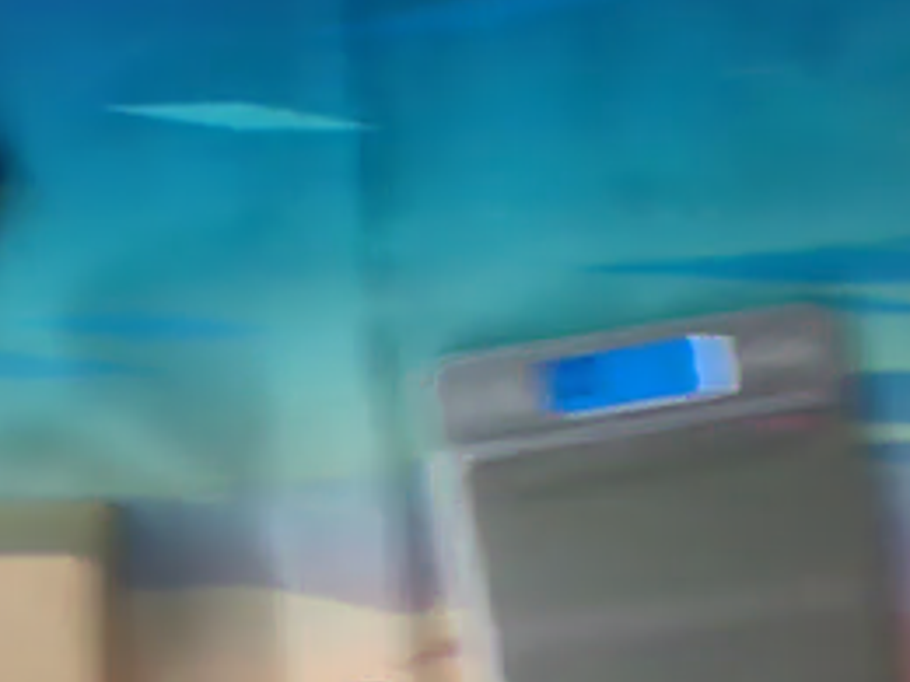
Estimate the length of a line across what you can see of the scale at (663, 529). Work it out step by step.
Real span ≈ 11.4 cm
Edge pixels: (456, 603), (892, 538)
Apparent span = sqrt((892 - 456)^2 + (603 - 538)^2) = 441 px
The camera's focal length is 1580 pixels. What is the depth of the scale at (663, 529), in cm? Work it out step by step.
Depth = focal length * real span / apparent span = 1580 * 11.4 / 441 = 40.8 cm
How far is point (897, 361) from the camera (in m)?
0.407
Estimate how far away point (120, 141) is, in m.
0.400
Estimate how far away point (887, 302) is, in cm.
40.6
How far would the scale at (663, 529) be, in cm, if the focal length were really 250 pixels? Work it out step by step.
Depth = focal length * real span / apparent span = 250 * 11.4 / 441 = 6.5 cm
